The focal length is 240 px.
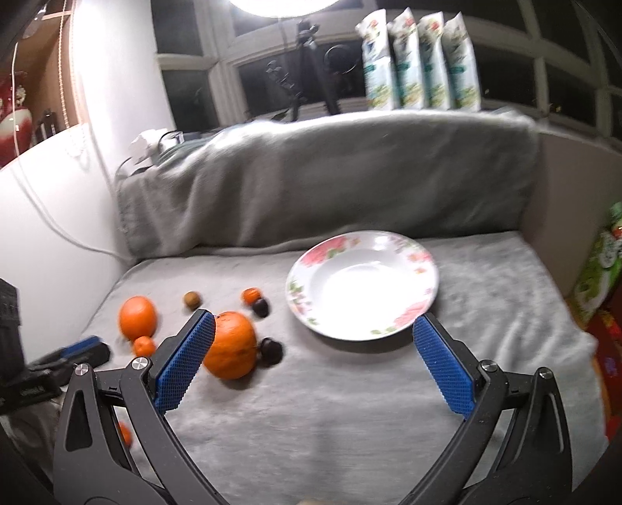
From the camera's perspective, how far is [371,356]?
216 mm

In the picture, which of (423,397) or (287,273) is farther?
(287,273)

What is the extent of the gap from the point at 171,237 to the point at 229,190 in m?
0.182

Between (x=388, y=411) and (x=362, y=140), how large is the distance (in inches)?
12.28

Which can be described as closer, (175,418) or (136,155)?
(175,418)

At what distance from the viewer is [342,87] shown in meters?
0.898

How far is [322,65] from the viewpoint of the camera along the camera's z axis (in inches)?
12.63

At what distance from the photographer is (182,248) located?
0.438m

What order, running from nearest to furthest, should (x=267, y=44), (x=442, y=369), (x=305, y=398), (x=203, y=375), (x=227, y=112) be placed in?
(x=442, y=369) → (x=305, y=398) → (x=203, y=375) → (x=267, y=44) → (x=227, y=112)

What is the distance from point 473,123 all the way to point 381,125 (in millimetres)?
135

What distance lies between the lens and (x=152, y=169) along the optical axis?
0.360 meters

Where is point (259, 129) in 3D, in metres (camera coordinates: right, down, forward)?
(-0.078, -0.174, 0.323)

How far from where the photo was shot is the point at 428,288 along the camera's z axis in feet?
0.781

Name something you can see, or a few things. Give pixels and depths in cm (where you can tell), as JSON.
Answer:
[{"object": "floral plate", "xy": [423, 267], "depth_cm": 26.8}, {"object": "red vase", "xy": [12, 125]}, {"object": "oranges", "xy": [229, 345], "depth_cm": 19.8}, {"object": "grey fleece blanket", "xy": [350, 388], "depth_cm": 19.2}]

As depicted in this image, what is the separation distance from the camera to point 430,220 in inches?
13.27

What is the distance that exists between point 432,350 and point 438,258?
0.838 ft

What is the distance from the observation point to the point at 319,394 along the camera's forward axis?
0.193 metres

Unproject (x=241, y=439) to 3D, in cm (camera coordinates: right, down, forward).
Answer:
(-6.5, 17.9, 16.0)
